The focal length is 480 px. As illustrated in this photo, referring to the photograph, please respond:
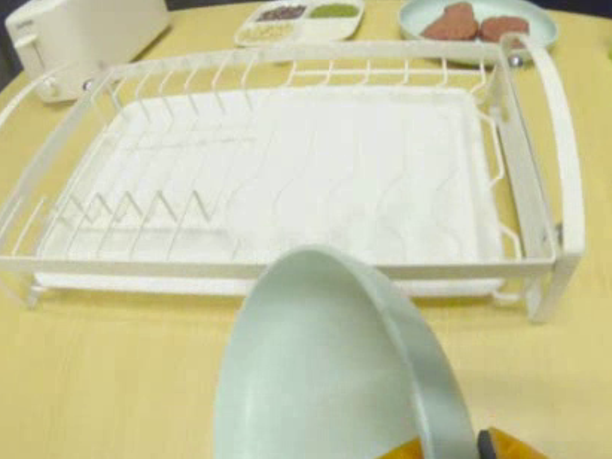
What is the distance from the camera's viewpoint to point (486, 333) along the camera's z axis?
10.54 inches

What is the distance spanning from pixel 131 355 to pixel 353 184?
21.8cm

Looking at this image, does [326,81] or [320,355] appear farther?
[326,81]

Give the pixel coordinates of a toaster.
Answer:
(90, 18)

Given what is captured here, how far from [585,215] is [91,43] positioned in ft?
1.838

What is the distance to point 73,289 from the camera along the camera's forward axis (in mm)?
351

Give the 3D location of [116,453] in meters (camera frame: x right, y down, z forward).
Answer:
(-0.131, 0.150, 0.251)

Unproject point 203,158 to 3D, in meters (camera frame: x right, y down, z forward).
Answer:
(-0.094, -0.070, 0.417)

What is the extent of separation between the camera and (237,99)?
47.3cm

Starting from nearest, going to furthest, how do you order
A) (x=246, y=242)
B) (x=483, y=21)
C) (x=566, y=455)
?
(x=566, y=455)
(x=246, y=242)
(x=483, y=21)

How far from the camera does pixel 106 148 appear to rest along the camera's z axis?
467 millimetres

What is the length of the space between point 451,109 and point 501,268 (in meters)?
0.237

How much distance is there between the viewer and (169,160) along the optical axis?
0.427m

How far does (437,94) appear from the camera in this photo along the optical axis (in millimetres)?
428

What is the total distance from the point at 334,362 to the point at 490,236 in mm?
165

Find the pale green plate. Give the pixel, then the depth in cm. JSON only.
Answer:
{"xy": [322, 386], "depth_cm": 20.3}

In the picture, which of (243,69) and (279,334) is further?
(243,69)

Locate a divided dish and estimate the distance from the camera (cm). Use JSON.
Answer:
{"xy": [300, 18], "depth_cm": 58.3}

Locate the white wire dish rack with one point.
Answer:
(270, 164)

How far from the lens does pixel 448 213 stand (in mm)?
330

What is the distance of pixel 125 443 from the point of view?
0.255m
